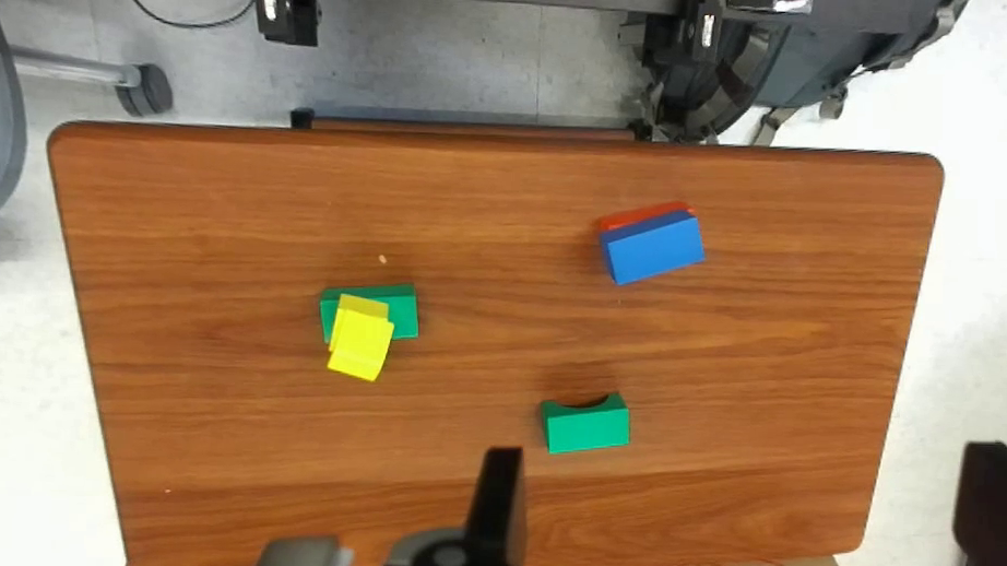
- Check the length of the blue block at (655, 249). Answer in inches.
- around 2.7 inches
- How far is the green block at (588, 426) from me, looking through this camera, in inches?
- around 23.4 inches
- Tell me if the blue block at (655, 249) is wider than 1 inch. Answer yes or no.
- yes
- In this picture, how far from the camera is the blue block at (655, 249), in inches?
- around 21.5 inches
- Please estimate how far the green block at (588, 426) lies from the blue block at (655, 249). Answer in inches.
- around 5.5 inches
